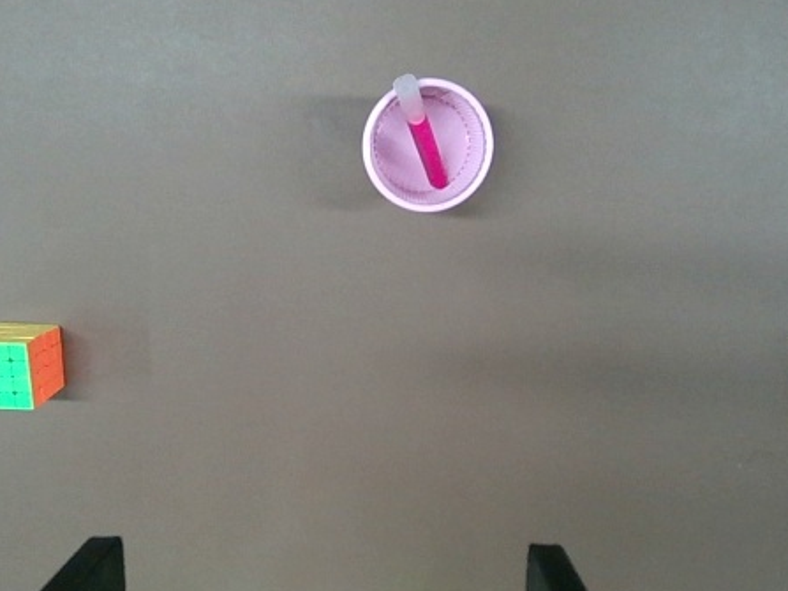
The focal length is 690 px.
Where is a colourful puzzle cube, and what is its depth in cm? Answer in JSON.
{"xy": [13, 369], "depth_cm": 56.3}
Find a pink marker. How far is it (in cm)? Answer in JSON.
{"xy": [408, 92], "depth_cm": 45.4}
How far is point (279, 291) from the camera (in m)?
0.600
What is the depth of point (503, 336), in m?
0.604
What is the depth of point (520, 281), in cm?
59.0
